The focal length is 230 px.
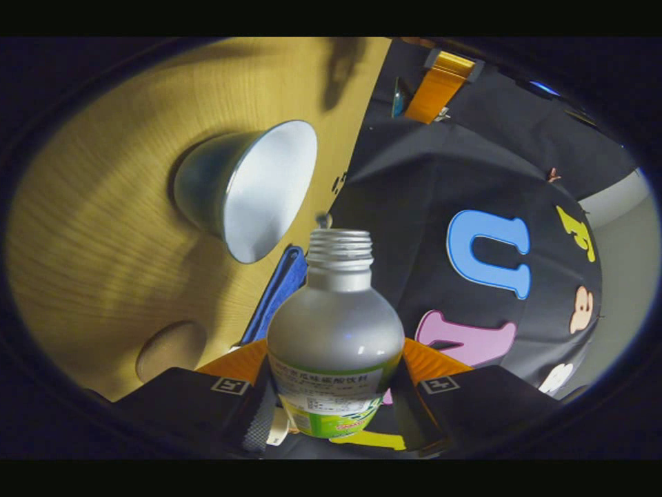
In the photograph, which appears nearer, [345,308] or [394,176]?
[345,308]

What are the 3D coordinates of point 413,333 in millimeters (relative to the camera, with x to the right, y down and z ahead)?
(214, 250, 501)

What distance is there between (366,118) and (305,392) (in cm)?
70.7

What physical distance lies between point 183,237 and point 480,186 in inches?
24.61

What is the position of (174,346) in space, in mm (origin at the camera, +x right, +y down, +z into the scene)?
(-127, 87, 126)

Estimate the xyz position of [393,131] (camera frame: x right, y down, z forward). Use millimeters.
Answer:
(176, -379, 524)

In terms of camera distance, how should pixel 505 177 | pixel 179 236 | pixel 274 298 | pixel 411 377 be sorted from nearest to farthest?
pixel 411 377
pixel 179 236
pixel 274 298
pixel 505 177

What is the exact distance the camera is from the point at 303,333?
0.08m

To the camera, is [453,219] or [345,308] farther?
[453,219]

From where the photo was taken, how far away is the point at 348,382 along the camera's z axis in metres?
0.08

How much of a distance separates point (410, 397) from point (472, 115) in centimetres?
72.0

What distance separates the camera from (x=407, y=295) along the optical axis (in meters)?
0.56

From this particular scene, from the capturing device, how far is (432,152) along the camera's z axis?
1.627ft

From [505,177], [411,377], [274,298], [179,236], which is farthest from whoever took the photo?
[505,177]

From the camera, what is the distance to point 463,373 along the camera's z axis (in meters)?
0.07

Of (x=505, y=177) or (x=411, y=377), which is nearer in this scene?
(x=411, y=377)

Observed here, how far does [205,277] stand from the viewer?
0.512 feet

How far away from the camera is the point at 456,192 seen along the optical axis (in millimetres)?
489

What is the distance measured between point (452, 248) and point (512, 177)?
0.31m

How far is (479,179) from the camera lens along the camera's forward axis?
0.46 metres

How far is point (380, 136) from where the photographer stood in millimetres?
541

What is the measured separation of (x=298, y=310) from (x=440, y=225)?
0.53m

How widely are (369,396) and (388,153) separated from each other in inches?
24.16
